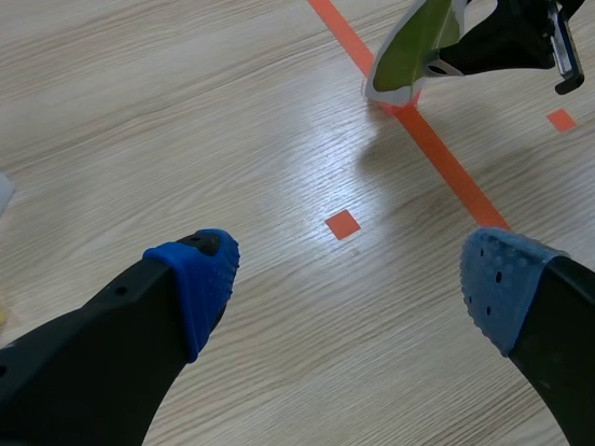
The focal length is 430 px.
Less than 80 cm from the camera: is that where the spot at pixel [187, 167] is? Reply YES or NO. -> YES
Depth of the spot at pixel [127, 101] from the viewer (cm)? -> About 38.4 cm
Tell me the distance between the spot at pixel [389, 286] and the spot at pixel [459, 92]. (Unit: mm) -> About 196 mm
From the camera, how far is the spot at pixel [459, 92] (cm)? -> About 37.4 cm
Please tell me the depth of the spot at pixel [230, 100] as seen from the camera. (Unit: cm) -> About 38.0 cm
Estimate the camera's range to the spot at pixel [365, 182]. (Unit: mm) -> About 337 mm
